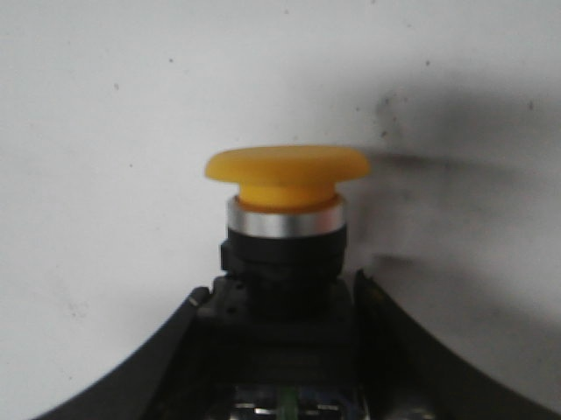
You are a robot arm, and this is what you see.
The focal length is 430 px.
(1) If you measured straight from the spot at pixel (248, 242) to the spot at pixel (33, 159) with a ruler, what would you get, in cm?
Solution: 10.6 cm
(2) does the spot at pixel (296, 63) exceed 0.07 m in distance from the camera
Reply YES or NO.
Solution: YES
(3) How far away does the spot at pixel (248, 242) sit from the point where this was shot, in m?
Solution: 0.096 m
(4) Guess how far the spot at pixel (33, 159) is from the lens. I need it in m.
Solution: 0.159 m
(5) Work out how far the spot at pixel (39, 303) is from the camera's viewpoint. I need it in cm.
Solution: 16.8 cm
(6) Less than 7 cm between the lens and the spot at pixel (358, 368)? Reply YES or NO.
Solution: NO
